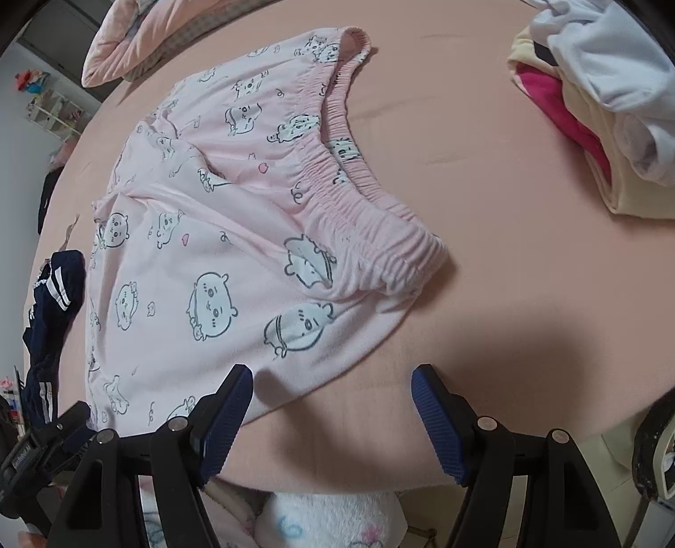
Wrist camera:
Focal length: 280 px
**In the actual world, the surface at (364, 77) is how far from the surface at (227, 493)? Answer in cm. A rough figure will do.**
approx. 31 cm

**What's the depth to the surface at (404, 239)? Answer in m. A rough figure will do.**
approx. 0.11 m

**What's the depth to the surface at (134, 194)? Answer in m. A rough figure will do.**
approx. 0.21 m

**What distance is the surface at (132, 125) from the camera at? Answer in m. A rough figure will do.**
approx. 0.35 m

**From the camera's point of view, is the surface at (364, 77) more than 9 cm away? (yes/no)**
yes

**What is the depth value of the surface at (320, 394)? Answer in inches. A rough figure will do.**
approx. 5 in

